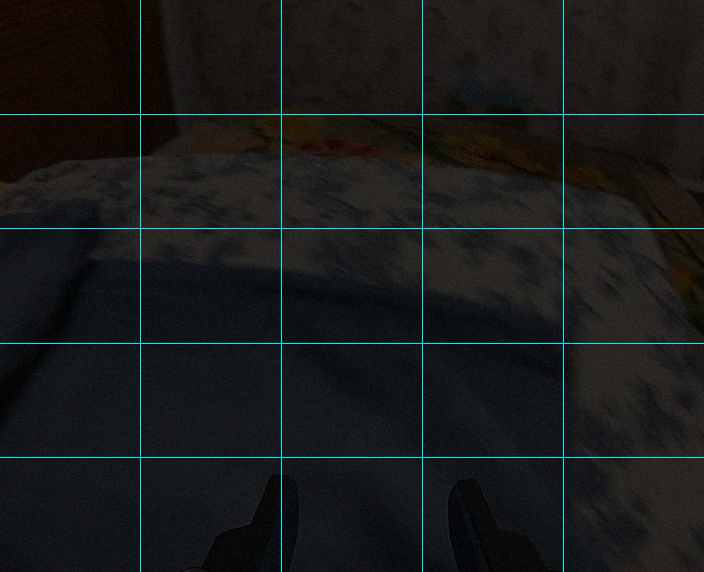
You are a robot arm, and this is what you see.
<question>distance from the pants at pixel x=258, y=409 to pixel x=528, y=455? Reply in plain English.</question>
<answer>Looks like 12.1 cm.</answer>
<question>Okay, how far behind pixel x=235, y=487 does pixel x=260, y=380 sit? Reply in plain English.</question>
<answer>My estimate is 4.9 cm.</answer>
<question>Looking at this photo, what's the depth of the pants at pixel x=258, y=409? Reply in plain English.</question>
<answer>It's about 21.3 cm away.</answer>
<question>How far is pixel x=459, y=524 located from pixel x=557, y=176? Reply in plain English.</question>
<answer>Roughly 115.8 cm.</answer>
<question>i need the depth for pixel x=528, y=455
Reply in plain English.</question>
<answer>I'd say 18.5 cm.</answer>
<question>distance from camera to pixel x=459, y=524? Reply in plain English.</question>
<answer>It's about 9.5 cm away.</answer>
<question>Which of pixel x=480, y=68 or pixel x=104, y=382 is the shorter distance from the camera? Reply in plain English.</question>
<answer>Pixel x=104, y=382 sits closer.</answer>
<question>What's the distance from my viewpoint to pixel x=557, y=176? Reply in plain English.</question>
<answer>It's about 109.9 cm away.</answer>
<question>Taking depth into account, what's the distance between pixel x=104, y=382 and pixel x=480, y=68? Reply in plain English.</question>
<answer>About 198.8 cm, straight-line.</answer>
